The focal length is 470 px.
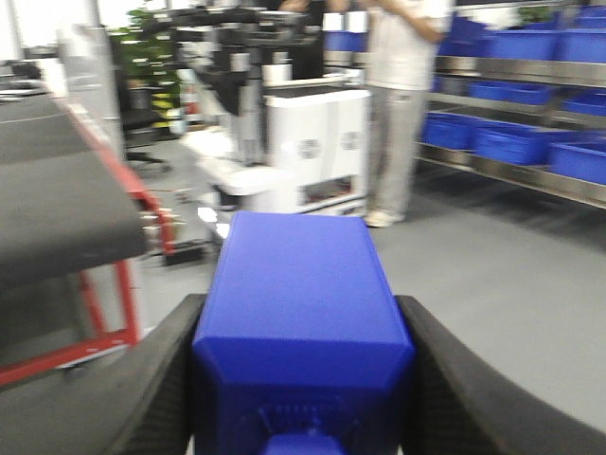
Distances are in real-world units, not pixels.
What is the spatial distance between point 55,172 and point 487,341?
155.0 cm

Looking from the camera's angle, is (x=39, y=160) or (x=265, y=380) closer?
(x=265, y=380)

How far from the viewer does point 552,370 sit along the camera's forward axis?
1625 mm

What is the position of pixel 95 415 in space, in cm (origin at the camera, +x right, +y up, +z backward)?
(-3.0, -2.9, -6.8)

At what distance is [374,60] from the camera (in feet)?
8.247

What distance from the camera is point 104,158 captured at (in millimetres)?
1277

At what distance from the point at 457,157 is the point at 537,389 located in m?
1.775

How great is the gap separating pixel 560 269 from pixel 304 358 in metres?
2.513

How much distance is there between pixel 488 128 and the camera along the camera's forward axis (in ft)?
9.604

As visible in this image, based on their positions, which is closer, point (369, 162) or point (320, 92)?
point (320, 92)

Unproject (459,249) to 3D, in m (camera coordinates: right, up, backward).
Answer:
(0.820, -0.198, -2.486)

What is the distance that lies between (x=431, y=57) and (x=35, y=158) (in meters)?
1.929

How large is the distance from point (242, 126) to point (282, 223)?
196.4 centimetres

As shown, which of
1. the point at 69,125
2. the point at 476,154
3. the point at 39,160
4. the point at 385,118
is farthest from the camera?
the point at 476,154

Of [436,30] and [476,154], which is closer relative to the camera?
[436,30]

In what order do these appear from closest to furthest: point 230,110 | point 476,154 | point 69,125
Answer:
point 69,125
point 230,110
point 476,154

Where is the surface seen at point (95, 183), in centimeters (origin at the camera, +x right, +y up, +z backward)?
(-48.1, 6.6, -108.2)

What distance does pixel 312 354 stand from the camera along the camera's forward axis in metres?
0.089

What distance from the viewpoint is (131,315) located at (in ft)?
4.459

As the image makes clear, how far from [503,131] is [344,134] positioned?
125.4 cm

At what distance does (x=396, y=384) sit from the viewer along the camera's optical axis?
0.092m

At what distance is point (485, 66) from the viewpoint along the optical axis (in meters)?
2.790

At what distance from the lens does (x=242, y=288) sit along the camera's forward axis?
0.104 metres
